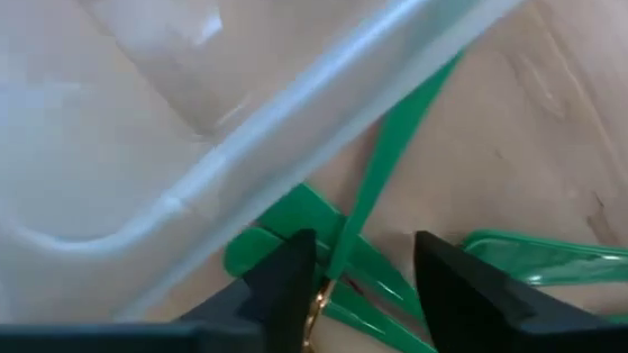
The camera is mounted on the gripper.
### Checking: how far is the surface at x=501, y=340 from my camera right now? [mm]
60 mm

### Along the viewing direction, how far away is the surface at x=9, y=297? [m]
0.103 m

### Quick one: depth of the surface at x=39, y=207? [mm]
106 mm

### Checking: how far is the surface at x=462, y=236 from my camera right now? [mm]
109 mm

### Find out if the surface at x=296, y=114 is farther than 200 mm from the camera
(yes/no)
no

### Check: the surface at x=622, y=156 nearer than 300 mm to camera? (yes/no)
yes

